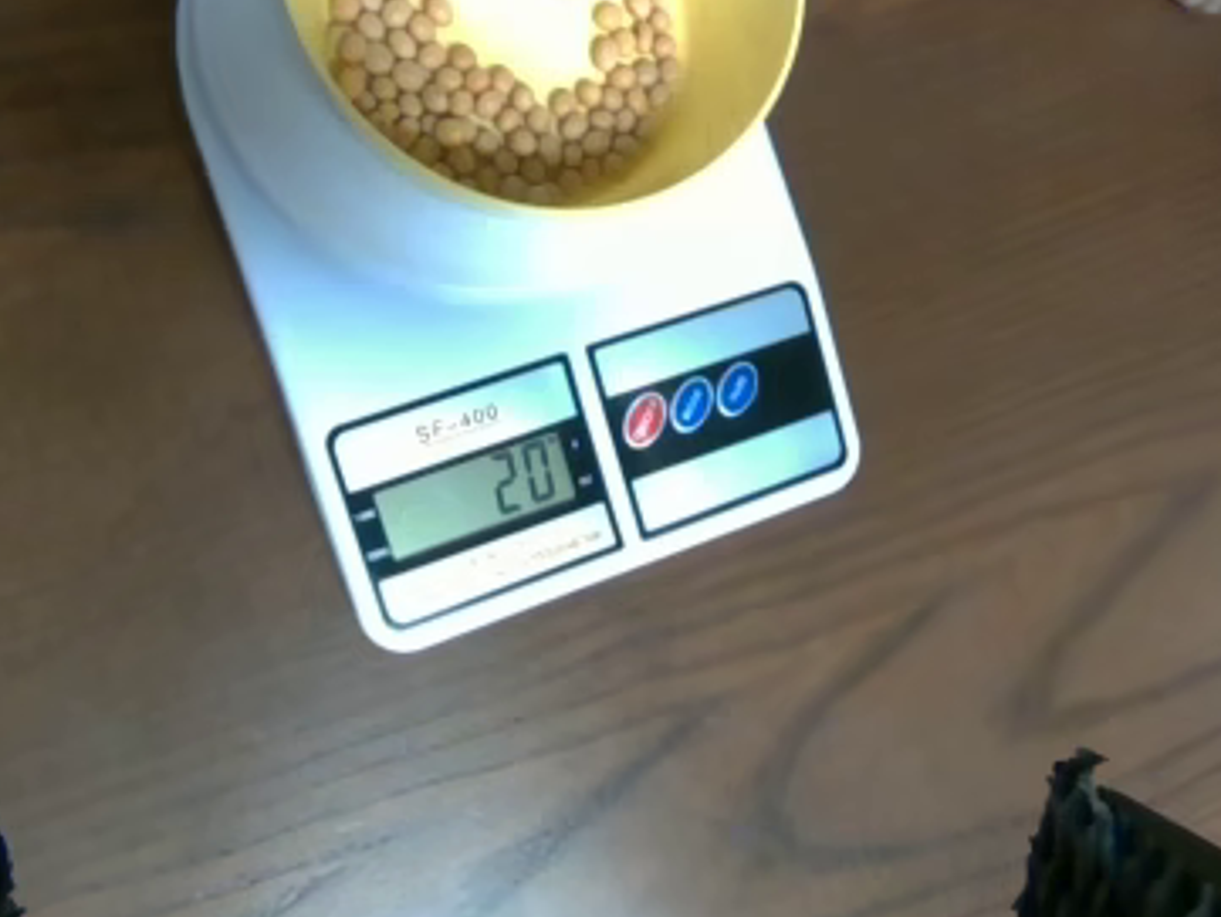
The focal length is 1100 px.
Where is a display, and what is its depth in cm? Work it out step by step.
Location: (488, 492)
Edges: (388, 525), (567, 462)
Size in pixels = √((567 - 388)² + (525 - 462)²) = 190 px
True size ≈ 5.0 cm
Depth = focal length × true size / size in pixels = 1100 × 5.0 / 190 = 28.9 cm
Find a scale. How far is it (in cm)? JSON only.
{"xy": [563, 421], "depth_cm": 29.5}
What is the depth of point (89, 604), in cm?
28.3
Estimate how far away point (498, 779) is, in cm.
30.4
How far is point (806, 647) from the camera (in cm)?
32.8
